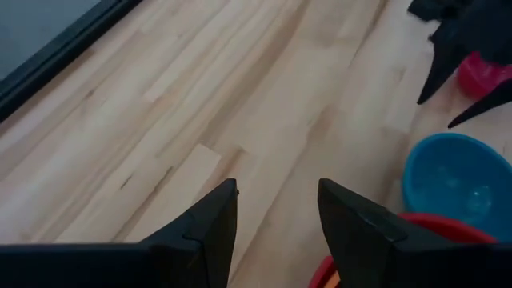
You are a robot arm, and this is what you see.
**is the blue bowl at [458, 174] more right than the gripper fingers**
Yes

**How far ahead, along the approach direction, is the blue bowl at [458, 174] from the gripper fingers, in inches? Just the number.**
8.8

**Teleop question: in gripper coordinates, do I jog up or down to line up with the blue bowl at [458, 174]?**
down

